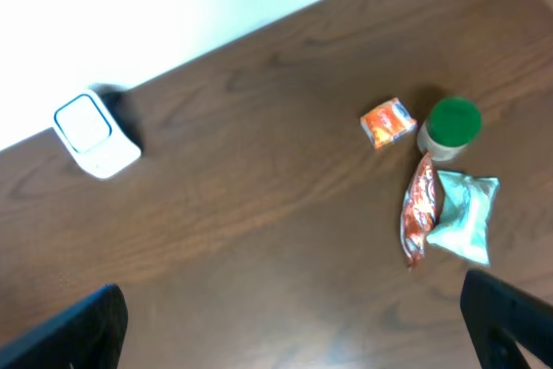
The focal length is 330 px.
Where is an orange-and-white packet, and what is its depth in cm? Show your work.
Location: (386, 123)
Edge pixels: (368, 135), (406, 111)
Size in pixels = √((406 - 368)² + (135 - 111)²) = 45 px
True size ≈ 6.9 cm
Depth = focal length × true size / size in pixels = 330 × 6.9 / 45 = 50.6 cm
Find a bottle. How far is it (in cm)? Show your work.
Location: (450, 128)
Edge pixels: (430, 114), (468, 143)
Size in pixels = √((468 - 430)² + (143 - 114)²) = 48 px
True size ≈ 6.2 cm
Depth = focal length × true size / size in pixels = 330 × 6.2 / 48 = 42.6 cm
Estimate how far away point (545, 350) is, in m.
0.07
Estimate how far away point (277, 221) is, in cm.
52.7
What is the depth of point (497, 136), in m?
0.51
